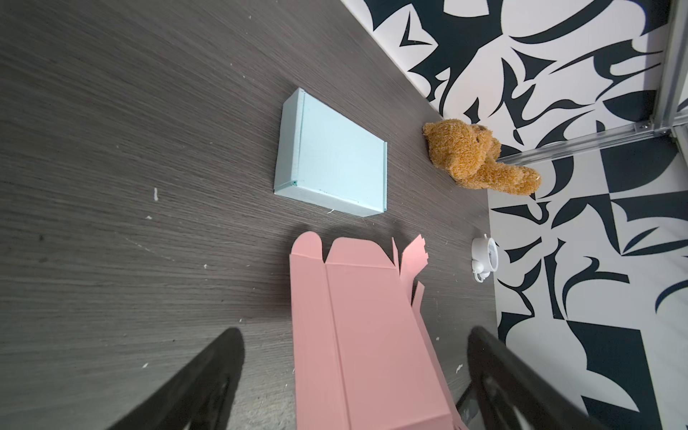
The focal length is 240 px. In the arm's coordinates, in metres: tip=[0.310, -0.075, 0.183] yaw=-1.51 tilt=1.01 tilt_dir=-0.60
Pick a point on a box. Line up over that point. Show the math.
Box: at (330, 171)
Spot straight below the gripper: (214, 306)
Gap right in the picture ≈ 0.091 m
Gap up in the picture ≈ 0.133 m
Picture right, in the arm's axes = (cos(yaw), sin(yaw)) = (cos(-1.51), sin(-1.51)) = (0.061, -0.998)
Picture up, in the arm's axes = (-sin(yaw), cos(yaw)) = (0.998, 0.061)
Move = gap right · picture right + gap up · picture up = 0.091 · (0.061, -0.998) + 0.133 · (0.998, 0.061) = (0.138, -0.083) m
New position = tip + move = (0.310, -0.075) + (0.138, -0.083) = (0.448, -0.158) m
Length of the move = √(0.138² + (-0.083)²) = 0.161 m
Lined up already (within 0.02 m)? 0.161 ≥ 0.02, so no
